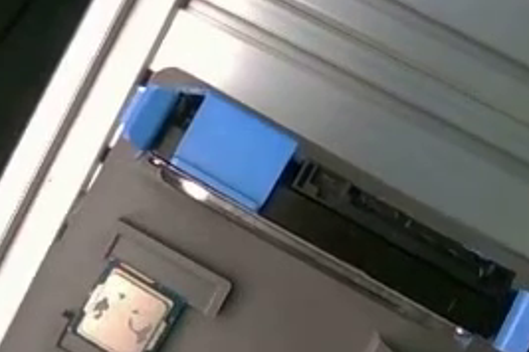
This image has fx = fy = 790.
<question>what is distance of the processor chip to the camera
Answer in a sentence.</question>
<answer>I'd say 333 millimetres.</answer>
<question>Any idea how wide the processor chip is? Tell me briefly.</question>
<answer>Best guess: 35 millimetres.</answer>
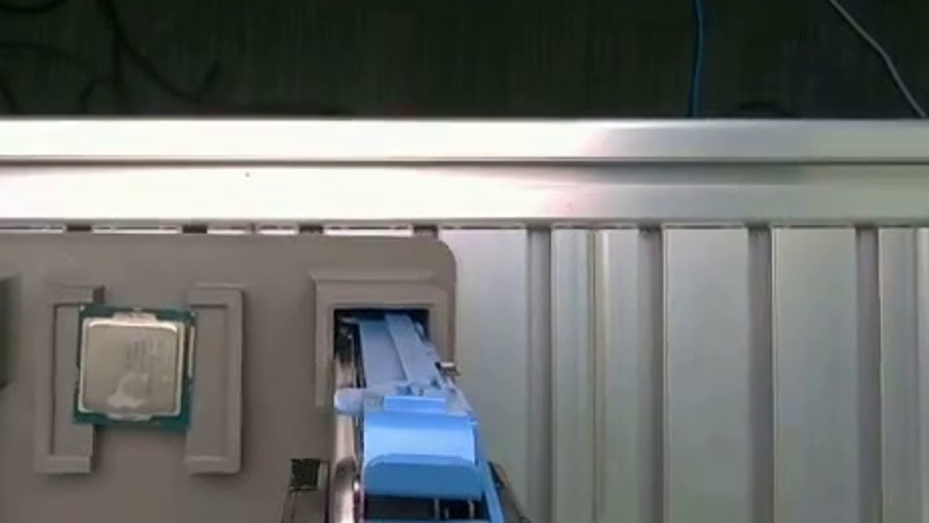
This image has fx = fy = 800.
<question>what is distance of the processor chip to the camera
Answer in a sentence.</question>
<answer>I'd say 247 millimetres.</answer>
